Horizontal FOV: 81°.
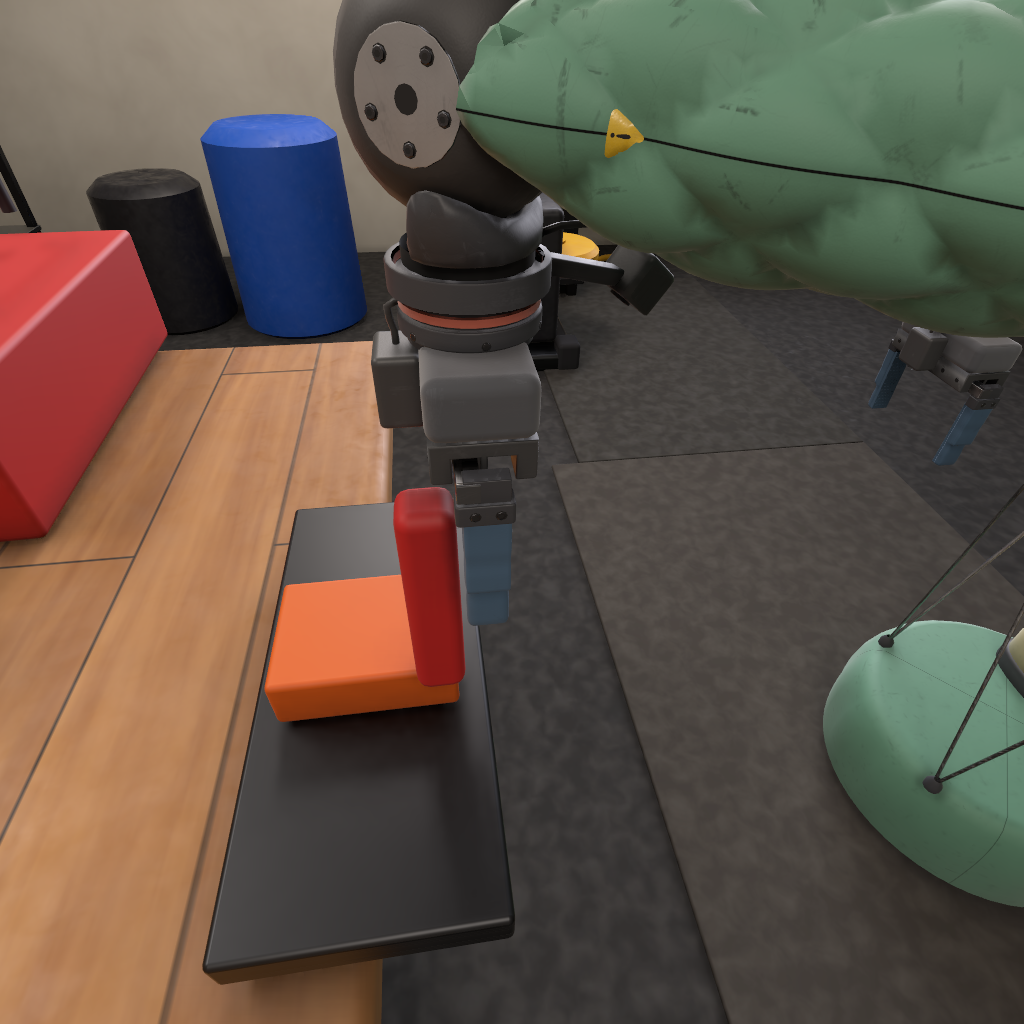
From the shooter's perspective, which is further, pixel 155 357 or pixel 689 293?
pixel 689 293

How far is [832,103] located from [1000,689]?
56.82 inches

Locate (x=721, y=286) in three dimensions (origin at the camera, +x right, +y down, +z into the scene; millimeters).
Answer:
(1224, -1317, 3493)

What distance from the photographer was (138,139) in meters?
3.330

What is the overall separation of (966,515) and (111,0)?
441.1cm

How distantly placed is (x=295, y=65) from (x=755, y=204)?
4.024 meters

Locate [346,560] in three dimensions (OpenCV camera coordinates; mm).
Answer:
(-143, 42, 515)

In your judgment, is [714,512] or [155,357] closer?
[155,357]

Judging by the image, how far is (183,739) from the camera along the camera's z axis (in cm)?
43.7

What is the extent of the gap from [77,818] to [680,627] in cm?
139.0

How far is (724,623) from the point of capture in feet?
5.199

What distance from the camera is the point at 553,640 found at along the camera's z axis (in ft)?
5.095

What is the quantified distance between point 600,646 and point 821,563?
743mm

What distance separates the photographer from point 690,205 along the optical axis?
175mm

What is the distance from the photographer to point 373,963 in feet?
1.131

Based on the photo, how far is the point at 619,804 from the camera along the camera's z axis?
4.065 ft

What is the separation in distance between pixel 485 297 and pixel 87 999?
0.421m

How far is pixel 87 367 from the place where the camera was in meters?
0.699

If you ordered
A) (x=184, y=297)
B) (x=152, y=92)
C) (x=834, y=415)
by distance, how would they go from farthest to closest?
(x=152, y=92)
(x=184, y=297)
(x=834, y=415)

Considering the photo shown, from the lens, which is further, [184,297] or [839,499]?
[184,297]

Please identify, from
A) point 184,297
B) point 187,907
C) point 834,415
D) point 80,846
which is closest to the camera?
point 187,907

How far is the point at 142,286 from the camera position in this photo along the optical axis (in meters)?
0.868

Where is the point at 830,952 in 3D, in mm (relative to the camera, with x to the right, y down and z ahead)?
(553, 765, 1039)
